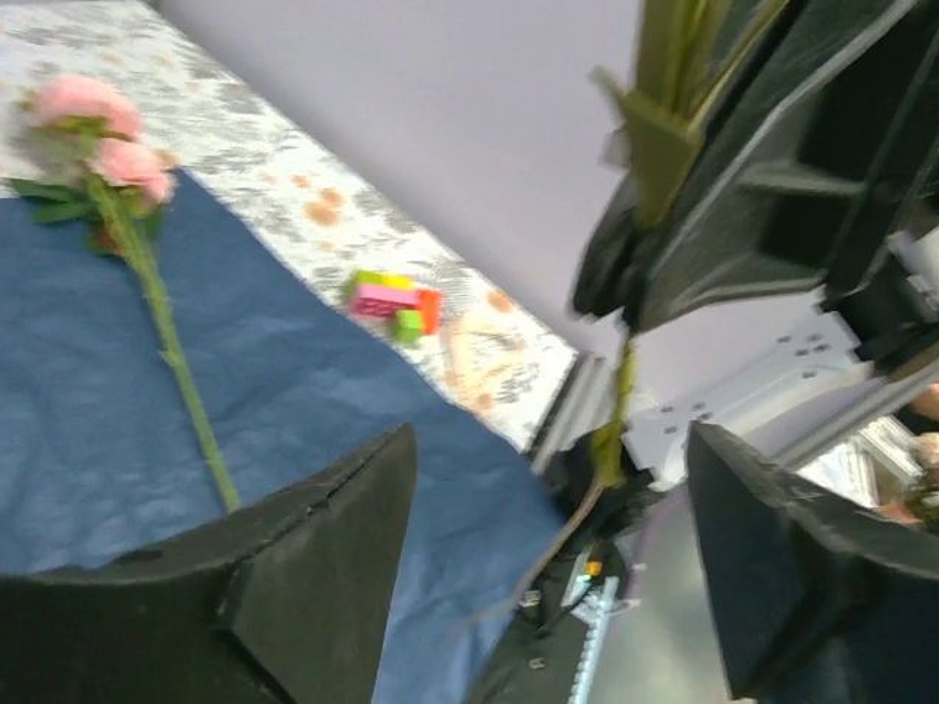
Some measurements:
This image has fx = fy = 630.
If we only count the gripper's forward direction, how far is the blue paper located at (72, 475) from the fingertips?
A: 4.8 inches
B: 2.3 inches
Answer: A: 4.8 inches
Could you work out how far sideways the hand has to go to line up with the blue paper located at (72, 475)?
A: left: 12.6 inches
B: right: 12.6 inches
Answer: A: left: 12.6 inches
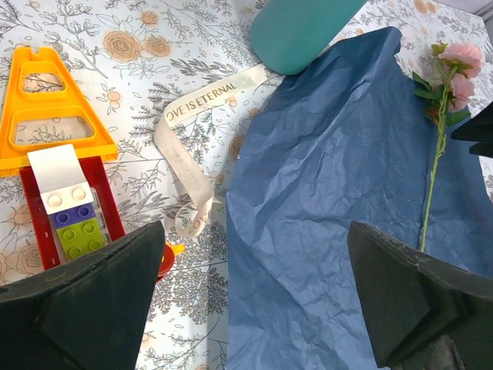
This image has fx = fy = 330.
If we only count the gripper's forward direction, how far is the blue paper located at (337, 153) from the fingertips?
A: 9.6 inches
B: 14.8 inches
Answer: A: 9.6 inches
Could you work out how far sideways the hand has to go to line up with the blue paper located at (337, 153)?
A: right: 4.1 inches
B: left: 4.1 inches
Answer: A: right: 4.1 inches
